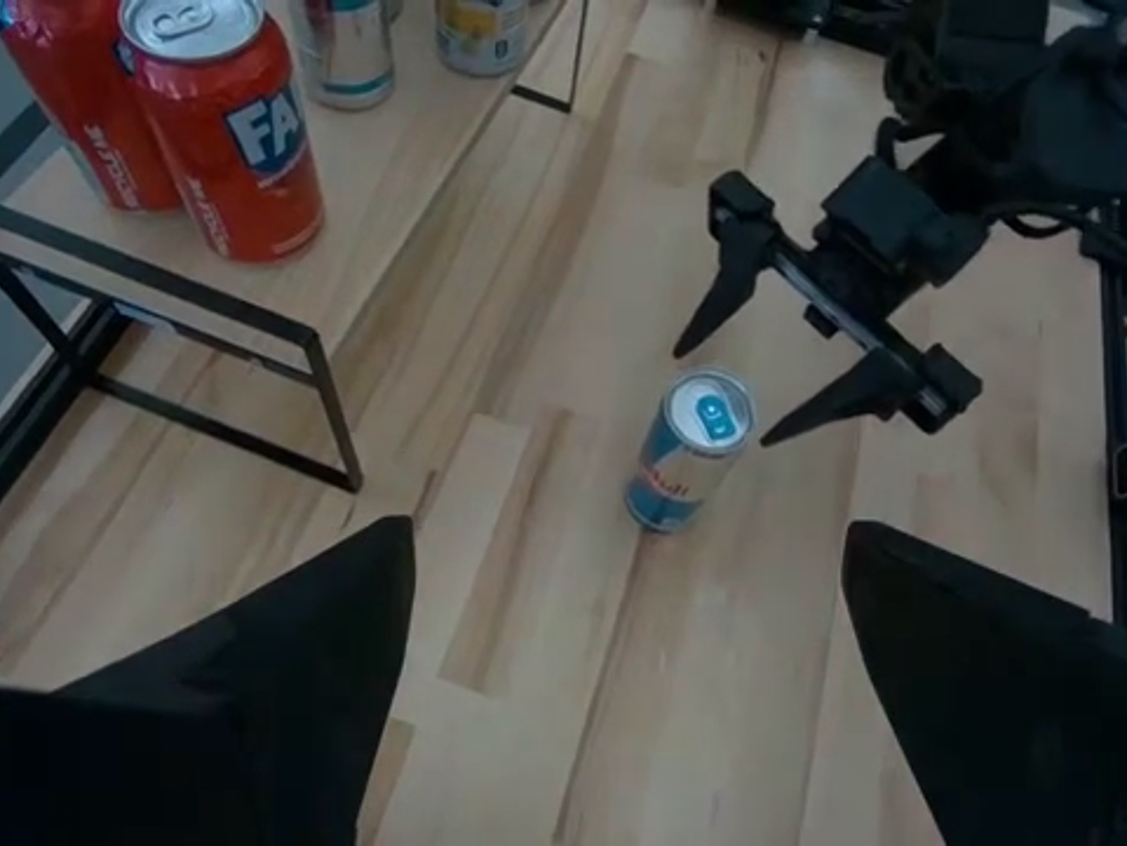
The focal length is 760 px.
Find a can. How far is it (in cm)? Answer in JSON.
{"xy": [212, 69], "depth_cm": 29.3}
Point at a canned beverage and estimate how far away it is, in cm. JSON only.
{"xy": [703, 424], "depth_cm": 40.2}
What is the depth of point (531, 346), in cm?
56.7
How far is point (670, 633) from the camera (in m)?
0.485
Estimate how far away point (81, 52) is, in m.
0.308
